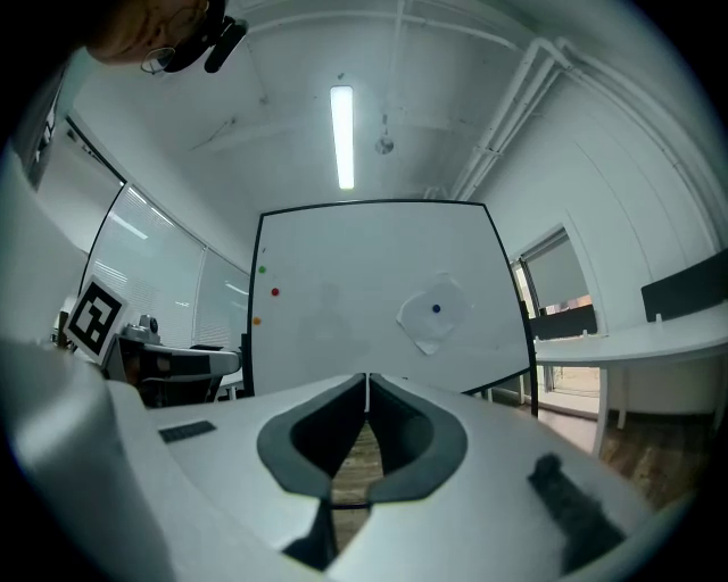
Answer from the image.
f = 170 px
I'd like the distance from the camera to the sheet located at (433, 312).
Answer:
The range from the camera to the sheet located at (433, 312) is 63 centimetres.
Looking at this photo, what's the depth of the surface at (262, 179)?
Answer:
The camera is separated from the surface at (262, 179) by 228 centimetres.
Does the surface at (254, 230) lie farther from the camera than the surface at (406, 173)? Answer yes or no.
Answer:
yes
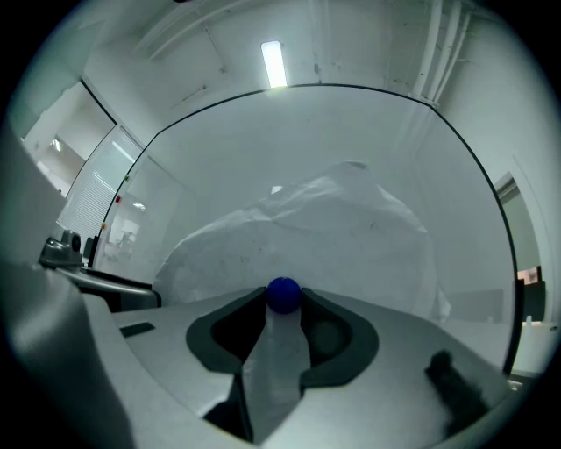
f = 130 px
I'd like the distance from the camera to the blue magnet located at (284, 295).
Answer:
The range from the camera to the blue magnet located at (284, 295) is 10 centimetres.
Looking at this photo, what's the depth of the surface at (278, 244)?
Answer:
The camera is separated from the surface at (278, 244) by 13 centimetres.
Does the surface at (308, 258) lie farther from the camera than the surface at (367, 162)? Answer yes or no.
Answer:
no
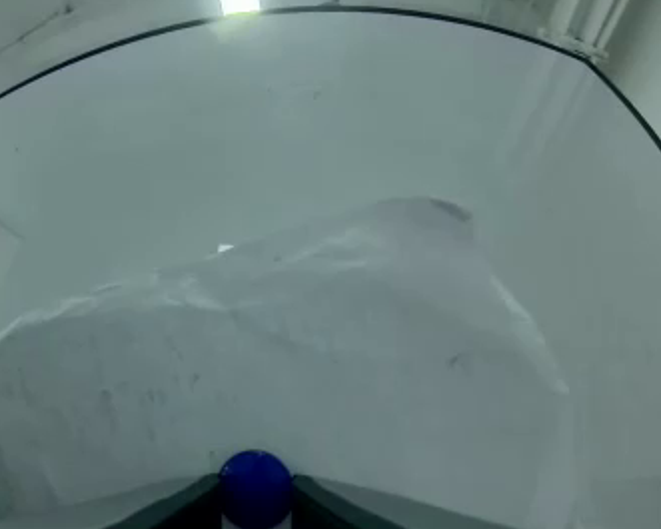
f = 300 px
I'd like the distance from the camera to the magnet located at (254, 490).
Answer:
The range from the camera to the magnet located at (254, 490) is 8 centimetres.
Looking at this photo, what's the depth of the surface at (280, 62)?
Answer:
The camera is separated from the surface at (280, 62) by 28 centimetres.
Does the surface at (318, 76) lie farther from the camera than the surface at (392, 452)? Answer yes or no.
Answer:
yes
